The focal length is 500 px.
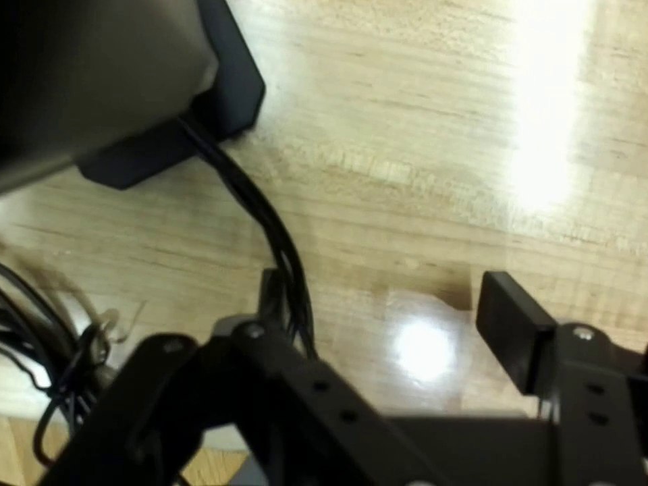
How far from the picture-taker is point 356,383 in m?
0.18

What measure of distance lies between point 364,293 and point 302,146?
0.183 ft

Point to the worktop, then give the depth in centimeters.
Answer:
(390, 169), 17.3 centimeters

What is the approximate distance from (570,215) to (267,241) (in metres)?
0.11

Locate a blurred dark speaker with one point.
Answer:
(135, 88)

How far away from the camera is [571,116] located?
0.578ft

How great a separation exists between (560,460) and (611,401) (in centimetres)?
2.4

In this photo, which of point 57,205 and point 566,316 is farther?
point 566,316

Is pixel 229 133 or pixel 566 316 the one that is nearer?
pixel 229 133

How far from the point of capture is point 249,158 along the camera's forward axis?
0.17 meters

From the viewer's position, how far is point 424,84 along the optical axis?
17.0 cm

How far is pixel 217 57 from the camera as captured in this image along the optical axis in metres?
0.16

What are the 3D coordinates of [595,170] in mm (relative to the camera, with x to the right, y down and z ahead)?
(96, -26, 180)

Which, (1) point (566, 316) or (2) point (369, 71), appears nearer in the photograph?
(2) point (369, 71)

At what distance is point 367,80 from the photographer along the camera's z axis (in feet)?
0.55

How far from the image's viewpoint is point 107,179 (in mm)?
158

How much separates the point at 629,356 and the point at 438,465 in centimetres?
7.1

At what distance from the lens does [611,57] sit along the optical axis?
17.4 cm

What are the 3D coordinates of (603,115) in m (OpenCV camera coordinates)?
(0.097, -0.044, 0.177)
